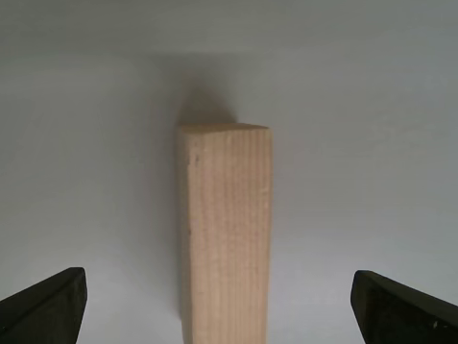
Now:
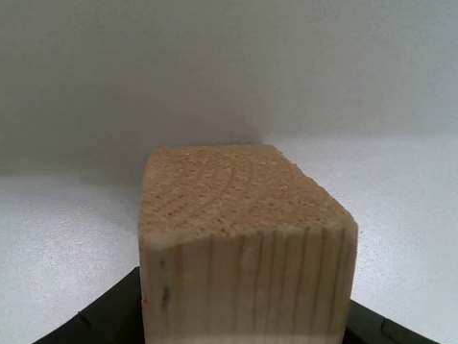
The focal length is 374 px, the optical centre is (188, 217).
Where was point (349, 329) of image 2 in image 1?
on the gripper
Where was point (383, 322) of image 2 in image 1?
on the gripper
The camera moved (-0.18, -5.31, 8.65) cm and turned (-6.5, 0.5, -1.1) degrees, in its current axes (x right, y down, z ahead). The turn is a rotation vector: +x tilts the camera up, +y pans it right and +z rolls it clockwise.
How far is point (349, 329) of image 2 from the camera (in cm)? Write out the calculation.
Match in image 1: it moves with the camera, so can't triangulate
Estimated depth ≈ 7.0 cm
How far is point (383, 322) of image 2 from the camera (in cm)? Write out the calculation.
Match in image 1: it moves with the camera, so can't triangulate
Estimated depth ≈ 7.2 cm
